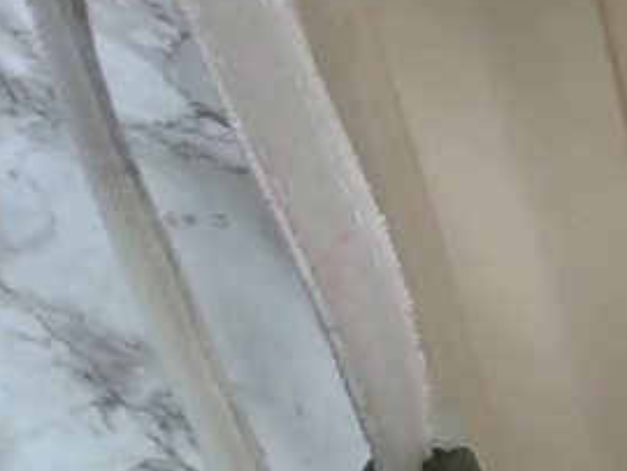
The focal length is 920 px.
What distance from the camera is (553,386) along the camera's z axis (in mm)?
380

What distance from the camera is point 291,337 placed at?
390 mm

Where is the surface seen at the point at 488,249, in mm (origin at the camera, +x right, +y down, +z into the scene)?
(73, 6, 379)

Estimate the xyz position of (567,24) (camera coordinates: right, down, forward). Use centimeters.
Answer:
(10.3, -8.5, 37.0)

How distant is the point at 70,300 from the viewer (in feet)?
1.260

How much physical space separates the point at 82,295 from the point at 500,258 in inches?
6.69

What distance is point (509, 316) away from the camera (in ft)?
1.245

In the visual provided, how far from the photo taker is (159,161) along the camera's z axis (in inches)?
15.13

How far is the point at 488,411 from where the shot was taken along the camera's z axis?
1.245ft

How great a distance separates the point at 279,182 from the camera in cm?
11.8

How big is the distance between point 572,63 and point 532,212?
0.062 metres

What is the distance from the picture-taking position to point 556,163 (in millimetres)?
374

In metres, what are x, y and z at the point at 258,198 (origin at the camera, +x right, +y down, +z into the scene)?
(-0.021, -0.014, 0.387)

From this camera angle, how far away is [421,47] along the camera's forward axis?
0.376m
